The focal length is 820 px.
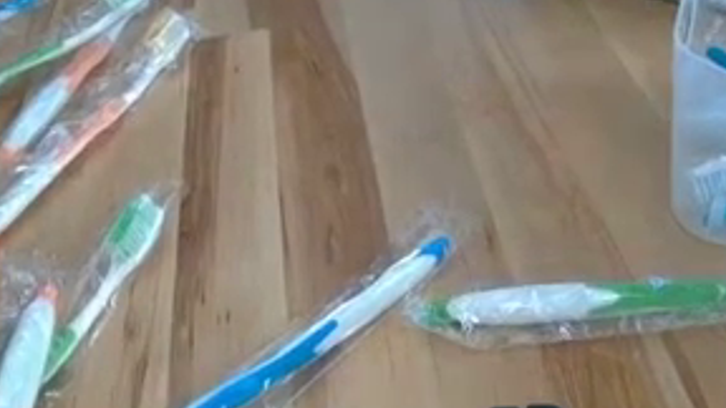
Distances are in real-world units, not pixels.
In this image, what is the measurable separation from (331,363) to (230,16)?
27.8cm

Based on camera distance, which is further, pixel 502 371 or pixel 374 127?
pixel 374 127

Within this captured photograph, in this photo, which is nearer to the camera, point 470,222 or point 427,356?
point 427,356

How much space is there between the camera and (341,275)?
1.069ft

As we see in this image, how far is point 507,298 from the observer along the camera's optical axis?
0.964ft

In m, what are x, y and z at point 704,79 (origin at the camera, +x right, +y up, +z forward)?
(0.146, 0.053, 0.343)

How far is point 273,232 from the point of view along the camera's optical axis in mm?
352

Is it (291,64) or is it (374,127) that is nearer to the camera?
(374,127)

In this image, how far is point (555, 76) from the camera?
41.3 cm

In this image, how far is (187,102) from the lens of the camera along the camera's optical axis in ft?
1.445

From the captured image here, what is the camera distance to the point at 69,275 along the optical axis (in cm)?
34.7

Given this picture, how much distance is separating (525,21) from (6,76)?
0.280 metres

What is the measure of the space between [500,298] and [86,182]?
0.682ft

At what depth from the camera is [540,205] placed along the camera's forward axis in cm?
34.1

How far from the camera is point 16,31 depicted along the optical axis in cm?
51.6

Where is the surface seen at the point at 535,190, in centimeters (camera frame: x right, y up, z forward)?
(7.4, 0.6, 34.8)

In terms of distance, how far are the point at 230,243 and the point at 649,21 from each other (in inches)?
10.07

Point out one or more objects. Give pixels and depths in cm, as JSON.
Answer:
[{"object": "green brush", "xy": [669, 303], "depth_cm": 28.4}]
